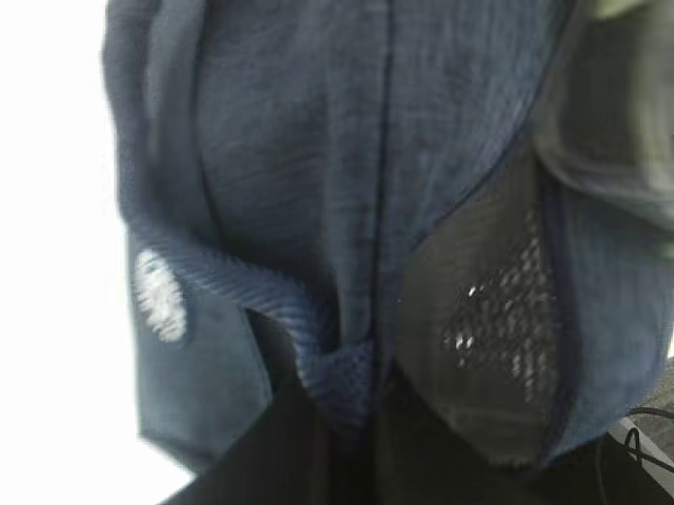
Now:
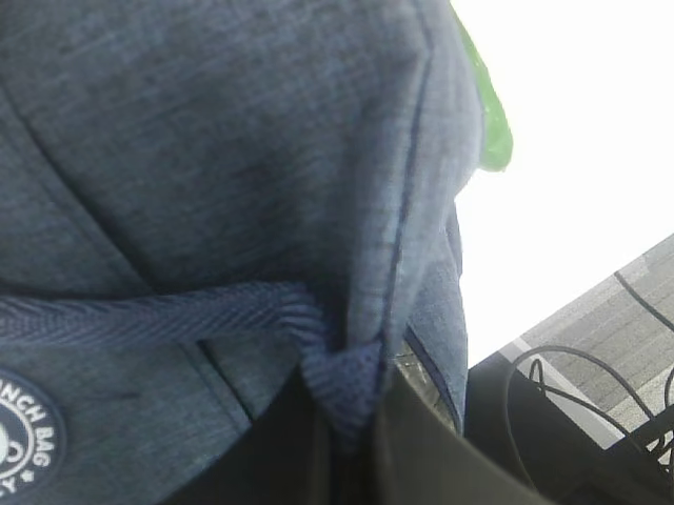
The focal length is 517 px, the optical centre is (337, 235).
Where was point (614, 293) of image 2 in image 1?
out of view
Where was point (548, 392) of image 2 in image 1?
[643, 460]
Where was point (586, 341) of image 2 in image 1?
out of view
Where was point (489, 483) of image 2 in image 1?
on the gripper
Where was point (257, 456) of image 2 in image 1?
on the gripper
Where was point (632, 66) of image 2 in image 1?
out of view
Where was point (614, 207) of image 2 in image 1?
out of view
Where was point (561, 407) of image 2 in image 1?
[659, 479]
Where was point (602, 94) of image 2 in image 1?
out of view
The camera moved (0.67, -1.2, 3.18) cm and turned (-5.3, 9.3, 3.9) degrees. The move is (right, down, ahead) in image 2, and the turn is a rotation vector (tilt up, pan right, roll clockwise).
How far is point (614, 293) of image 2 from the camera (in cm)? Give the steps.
Match in image 1: out of view, so can't triangulate
Depth ≈ 128.0 cm
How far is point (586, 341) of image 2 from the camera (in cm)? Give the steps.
Match in image 1: out of view, so can't triangulate
Depth ≈ 127.1 cm
